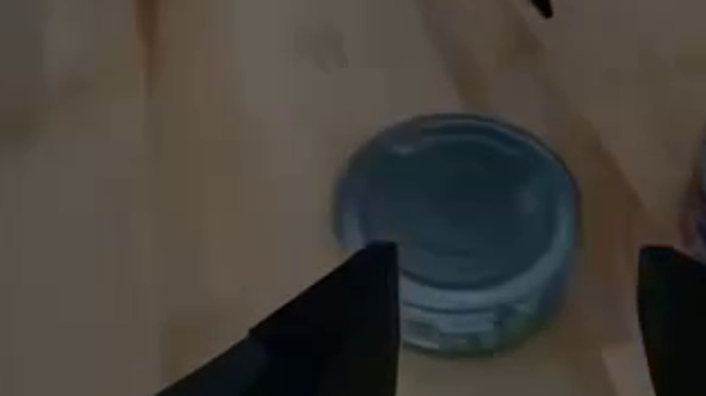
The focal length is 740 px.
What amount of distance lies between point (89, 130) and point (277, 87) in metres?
0.08

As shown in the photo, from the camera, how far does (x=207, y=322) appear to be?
0.895 feet

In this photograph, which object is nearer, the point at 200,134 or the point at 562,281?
the point at 562,281

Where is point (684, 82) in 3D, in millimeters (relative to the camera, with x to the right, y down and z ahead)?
(158, -55, 328)

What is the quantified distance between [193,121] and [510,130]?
5.76 inches

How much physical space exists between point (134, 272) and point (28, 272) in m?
0.04

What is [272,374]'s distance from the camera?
6.8 cm

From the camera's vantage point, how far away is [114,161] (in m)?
0.33

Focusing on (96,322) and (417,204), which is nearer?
(417,204)

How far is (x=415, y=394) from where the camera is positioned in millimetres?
247

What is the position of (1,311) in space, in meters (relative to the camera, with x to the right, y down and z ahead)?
(-0.124, 0.040, 0.285)

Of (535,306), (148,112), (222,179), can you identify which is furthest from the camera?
(148,112)

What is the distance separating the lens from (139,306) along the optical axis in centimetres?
28.0

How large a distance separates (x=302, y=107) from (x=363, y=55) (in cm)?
4.5

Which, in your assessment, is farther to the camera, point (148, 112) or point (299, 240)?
point (148, 112)

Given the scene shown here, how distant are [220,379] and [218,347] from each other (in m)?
0.20

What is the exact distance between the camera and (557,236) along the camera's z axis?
24.1cm

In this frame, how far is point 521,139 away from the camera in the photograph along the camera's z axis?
0.881 feet

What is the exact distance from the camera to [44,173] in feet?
1.07

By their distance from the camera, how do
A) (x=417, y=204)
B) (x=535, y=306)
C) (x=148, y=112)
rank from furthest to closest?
(x=148, y=112) → (x=417, y=204) → (x=535, y=306)

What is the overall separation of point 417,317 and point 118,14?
0.25m

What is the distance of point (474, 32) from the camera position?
0.36 metres

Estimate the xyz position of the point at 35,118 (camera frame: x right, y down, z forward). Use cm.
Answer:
(-14.0, -3.6, 34.9)
